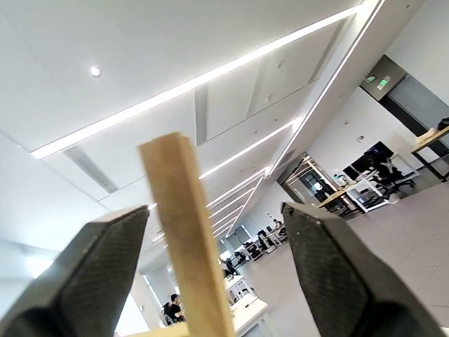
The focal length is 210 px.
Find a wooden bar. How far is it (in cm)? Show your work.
Location: (169, 161)
Endpoints: (168, 244), (211, 232)
Apparent size = √((211 - 168)² + (244 - 232)²) = 45 px
Physical size ≈ 2.2 cm
Depth = focal length · physical size / apparent size = 210 · 2.2 / 45 = 10.3 cm
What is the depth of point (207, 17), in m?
1.606
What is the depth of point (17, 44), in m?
1.129
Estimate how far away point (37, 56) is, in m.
1.224
